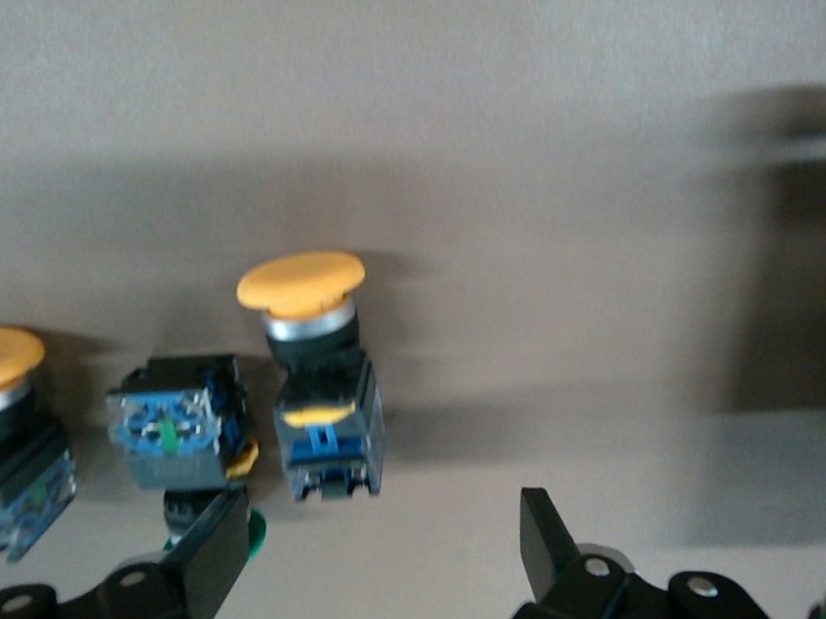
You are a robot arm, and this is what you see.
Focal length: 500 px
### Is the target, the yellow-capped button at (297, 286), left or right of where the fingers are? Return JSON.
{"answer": "left"}

